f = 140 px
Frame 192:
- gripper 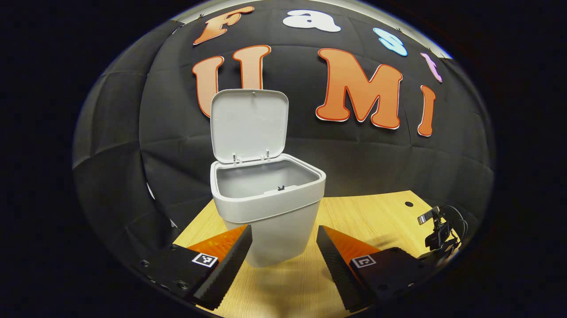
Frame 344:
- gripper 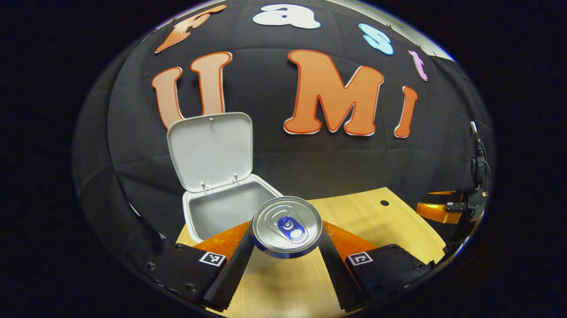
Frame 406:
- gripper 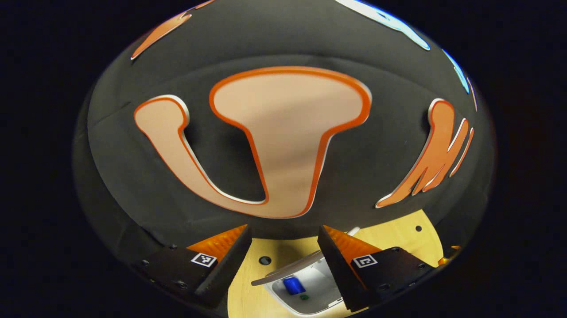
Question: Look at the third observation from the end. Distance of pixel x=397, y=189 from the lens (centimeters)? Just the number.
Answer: 57.1

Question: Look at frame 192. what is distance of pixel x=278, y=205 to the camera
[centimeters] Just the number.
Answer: 21.6

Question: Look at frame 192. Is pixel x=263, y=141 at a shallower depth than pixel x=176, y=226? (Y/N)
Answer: Y

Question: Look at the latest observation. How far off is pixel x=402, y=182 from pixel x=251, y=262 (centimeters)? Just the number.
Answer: 59.2

